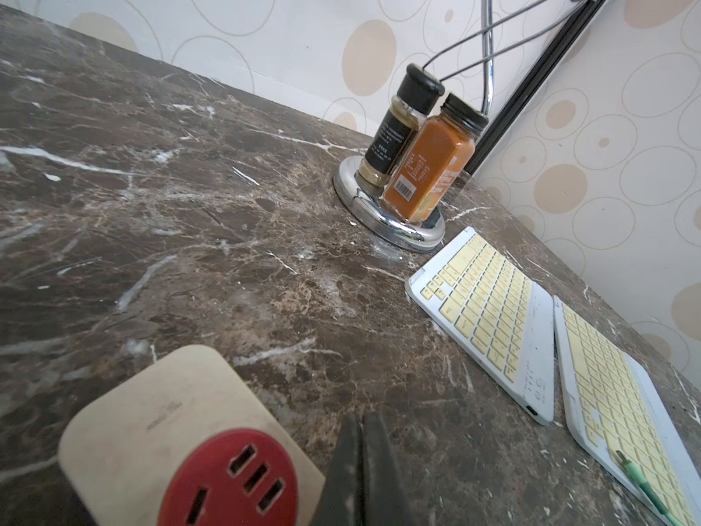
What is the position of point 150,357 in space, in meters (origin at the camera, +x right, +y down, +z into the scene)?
(-0.086, 0.038, 0.129)

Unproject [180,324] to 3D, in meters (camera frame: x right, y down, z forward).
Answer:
(-0.081, 0.028, 0.144)

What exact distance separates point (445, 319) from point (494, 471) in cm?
10.3

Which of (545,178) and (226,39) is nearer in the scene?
(226,39)

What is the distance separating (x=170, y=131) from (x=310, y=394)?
0.231m

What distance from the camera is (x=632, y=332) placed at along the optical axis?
0.503 meters

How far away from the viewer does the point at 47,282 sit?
5.13 inches

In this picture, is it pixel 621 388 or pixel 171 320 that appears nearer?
pixel 171 320

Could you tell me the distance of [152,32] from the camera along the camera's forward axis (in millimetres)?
341

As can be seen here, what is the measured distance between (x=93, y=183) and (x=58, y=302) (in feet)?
0.265

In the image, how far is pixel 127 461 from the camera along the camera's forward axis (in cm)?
8.3

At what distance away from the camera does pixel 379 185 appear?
31.5 centimetres

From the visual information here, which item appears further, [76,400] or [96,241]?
[96,241]

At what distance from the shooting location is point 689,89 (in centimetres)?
51.3

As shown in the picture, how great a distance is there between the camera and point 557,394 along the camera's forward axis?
10.24 inches

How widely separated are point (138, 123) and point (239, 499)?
0.260m

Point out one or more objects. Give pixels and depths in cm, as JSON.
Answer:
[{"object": "orange spice jar", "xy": [429, 168], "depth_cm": 26.4}, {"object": "dark-labelled jar", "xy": [390, 136], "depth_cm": 29.0}, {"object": "green plug", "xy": [626, 460], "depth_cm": 22.6}]

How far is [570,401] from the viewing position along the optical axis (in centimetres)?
24.9
